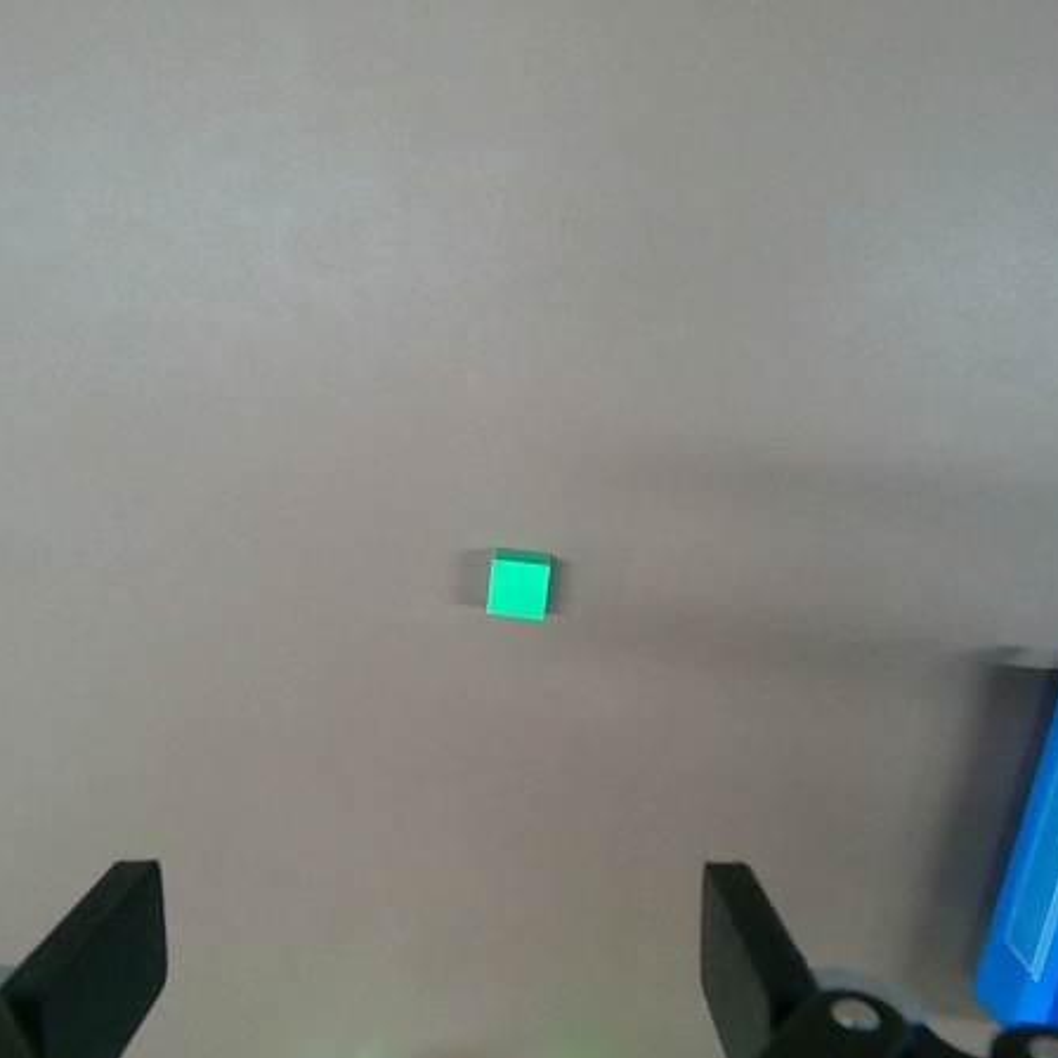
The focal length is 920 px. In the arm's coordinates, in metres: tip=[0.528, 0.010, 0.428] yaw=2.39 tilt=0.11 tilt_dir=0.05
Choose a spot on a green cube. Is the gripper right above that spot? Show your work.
Green cube: at (520, 572)
Going straight down, the gripper lands at: (527, 569)
Error right in the picture: about -0.005 m
Error up in the picture: about -0.002 m
Picture right, in the arm's axes = (cos(yaw), sin(yaw)) = (cos(2.39), sin(2.39)) = (-0.731, 0.683)
Picture up, in the arm's axes = (-sin(yaw), cos(yaw)) = (-0.683, -0.731)
Move = error right * picture right + error up * picture up = -0.005 * (-0.731, 0.683) + (-0.002) * (-0.683, -0.731) = (0.005, -0.002) m
New position = tip + move = (0.528, 0.010) + (0.005, -0.002) = (0.533, 0.008) m
Length of the move = sqrt(0.005^2 + (-0.002)^2) = 0.005 m
Lined up (within 0.02 m)? 0.005 < 0.02, so yes
